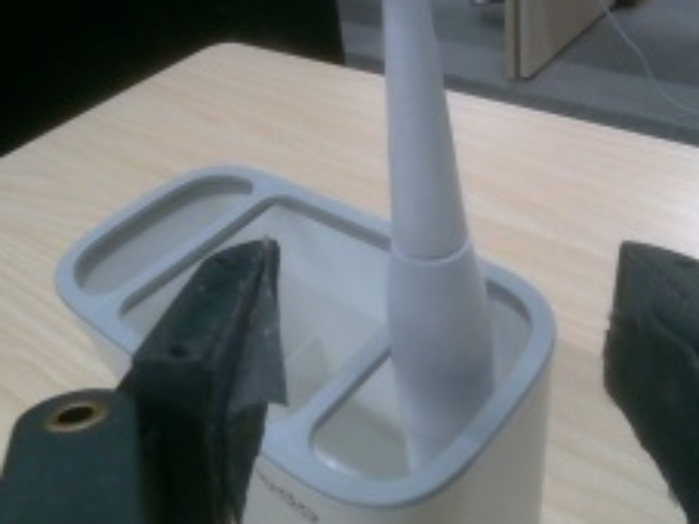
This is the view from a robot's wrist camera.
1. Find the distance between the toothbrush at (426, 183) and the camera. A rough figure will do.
Around 12 centimeters
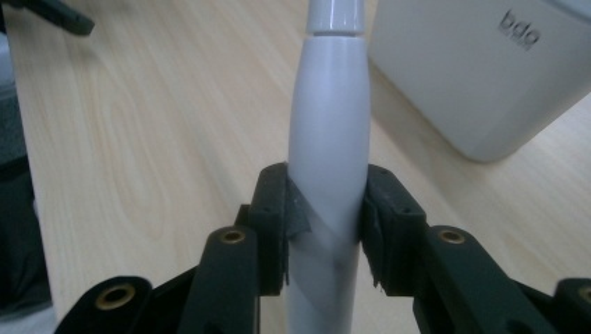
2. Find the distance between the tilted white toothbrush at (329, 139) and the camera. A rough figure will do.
Around 8 centimeters
